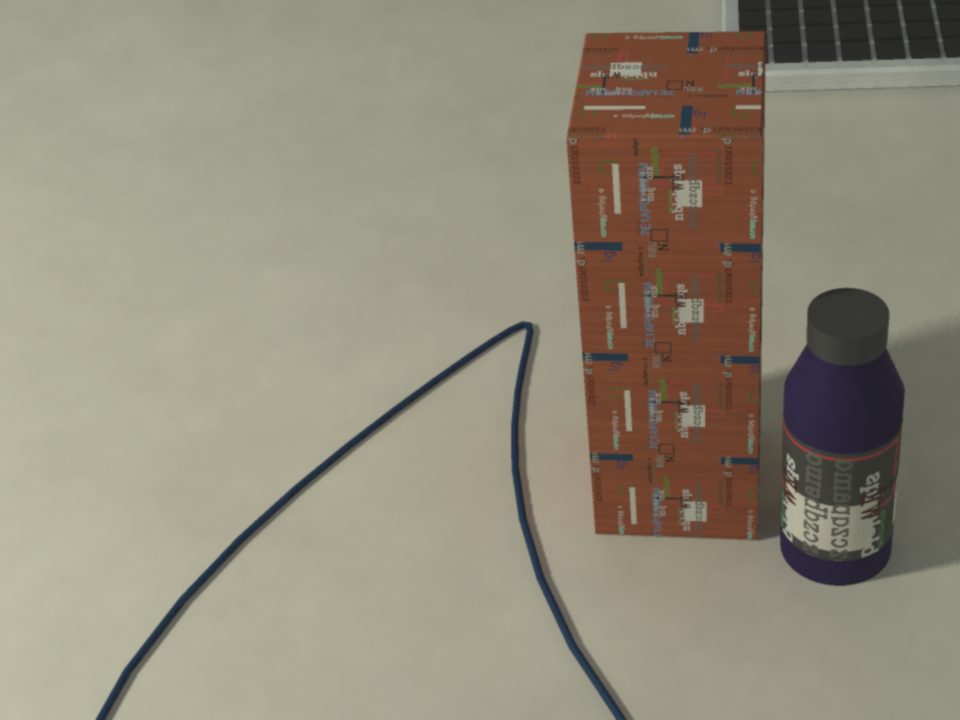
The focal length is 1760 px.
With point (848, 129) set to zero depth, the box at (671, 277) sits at -31.0 centimetres.
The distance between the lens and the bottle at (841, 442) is 66.4 centimetres.
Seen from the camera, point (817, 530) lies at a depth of 69.9 centimetres.
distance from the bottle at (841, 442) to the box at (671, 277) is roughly 9.1 centimetres
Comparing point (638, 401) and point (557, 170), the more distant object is point (557, 170).
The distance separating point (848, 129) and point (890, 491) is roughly 32.7 centimetres.
